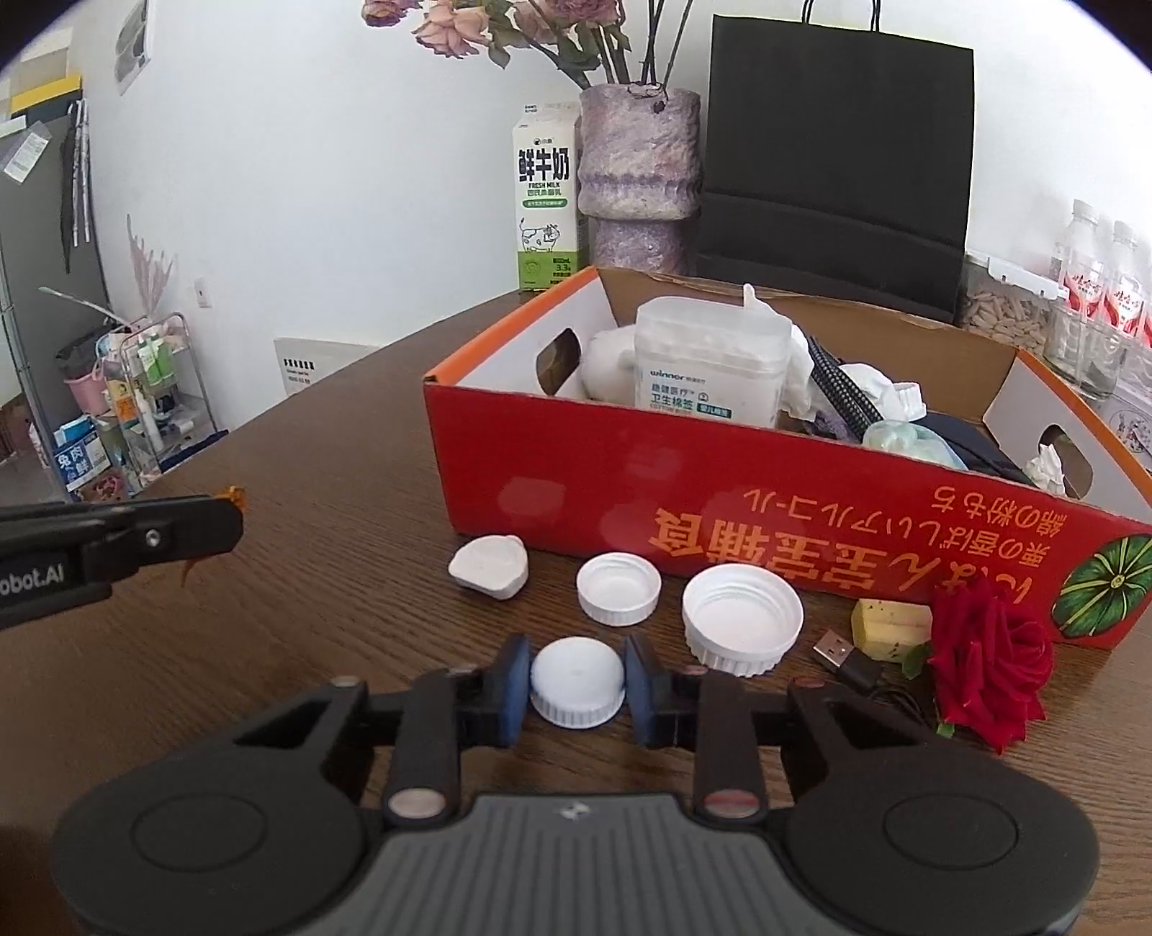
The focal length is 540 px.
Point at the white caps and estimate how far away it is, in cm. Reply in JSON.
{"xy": [620, 587], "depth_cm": 19.1}
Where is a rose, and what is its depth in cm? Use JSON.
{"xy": [991, 659], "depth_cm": 12.5}
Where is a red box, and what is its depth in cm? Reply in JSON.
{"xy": [721, 497], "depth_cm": 17.4}
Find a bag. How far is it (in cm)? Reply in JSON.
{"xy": [839, 137], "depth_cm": 34.4}
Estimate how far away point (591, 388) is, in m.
0.304
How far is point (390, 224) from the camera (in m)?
0.750
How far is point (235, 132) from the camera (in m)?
0.762
